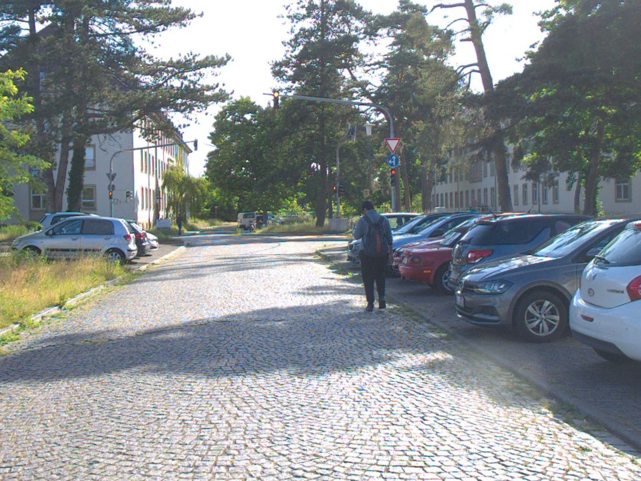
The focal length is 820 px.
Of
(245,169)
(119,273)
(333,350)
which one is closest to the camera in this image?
(333,350)

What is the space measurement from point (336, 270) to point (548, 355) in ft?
46.0

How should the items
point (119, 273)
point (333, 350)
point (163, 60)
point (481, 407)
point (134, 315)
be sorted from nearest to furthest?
point (481, 407) < point (333, 350) < point (134, 315) < point (119, 273) < point (163, 60)

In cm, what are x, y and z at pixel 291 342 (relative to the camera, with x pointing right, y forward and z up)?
(-36, 978, -115)

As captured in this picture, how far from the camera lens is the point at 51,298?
560 inches

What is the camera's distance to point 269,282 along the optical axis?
60.5ft

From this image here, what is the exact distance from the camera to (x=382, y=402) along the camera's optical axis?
6.73m

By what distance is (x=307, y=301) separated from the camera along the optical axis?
1452 centimetres

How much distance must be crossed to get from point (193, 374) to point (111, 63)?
3646 cm

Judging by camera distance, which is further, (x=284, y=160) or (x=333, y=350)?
(x=284, y=160)

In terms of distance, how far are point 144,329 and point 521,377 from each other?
17.1 feet

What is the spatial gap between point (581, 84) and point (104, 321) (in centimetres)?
1826

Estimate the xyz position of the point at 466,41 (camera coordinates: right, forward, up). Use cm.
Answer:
(786, 4446, 1024)

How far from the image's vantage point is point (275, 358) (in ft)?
28.1

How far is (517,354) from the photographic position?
9.25 metres

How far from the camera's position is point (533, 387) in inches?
306

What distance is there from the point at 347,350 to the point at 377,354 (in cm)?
35

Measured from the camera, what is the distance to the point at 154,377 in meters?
7.53

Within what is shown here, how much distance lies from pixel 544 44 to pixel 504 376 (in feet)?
69.8

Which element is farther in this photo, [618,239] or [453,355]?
[453,355]

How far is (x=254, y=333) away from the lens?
10371 millimetres

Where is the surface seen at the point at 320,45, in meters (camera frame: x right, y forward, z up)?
(-0.01, 64.31, 14.69)

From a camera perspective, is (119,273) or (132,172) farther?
(132,172)
